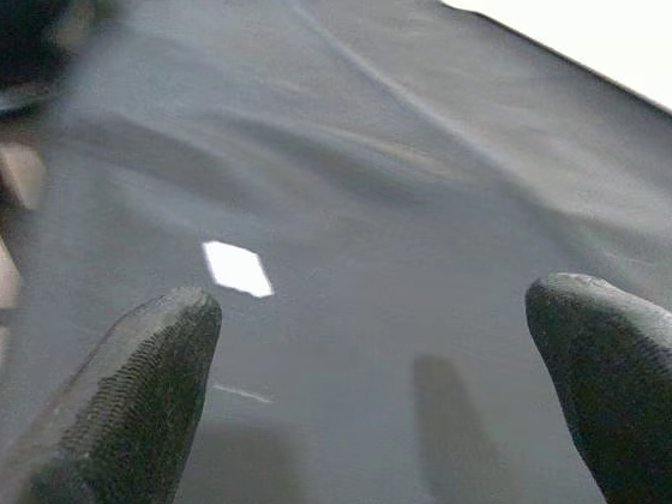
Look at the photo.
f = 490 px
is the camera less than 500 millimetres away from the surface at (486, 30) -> yes
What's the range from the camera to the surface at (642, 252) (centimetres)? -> 19.4 centimetres from the camera.
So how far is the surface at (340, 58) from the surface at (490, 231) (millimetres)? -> The distance is about 184 millimetres.
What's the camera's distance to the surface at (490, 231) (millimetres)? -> About 207 millimetres from the camera.
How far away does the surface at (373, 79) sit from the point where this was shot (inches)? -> About 12.0 inches.
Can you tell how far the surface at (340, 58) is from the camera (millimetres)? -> The camera is 329 millimetres from the surface at (340, 58).
